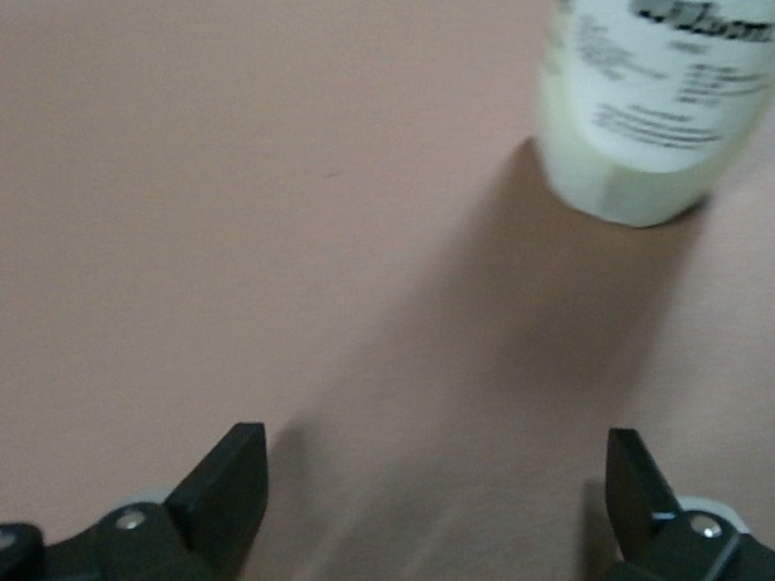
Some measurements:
Query: How far should the hand move laterally to line up with the can at (681,59)? Report lengths in centimetres.
Result: Right by 6.2 centimeters
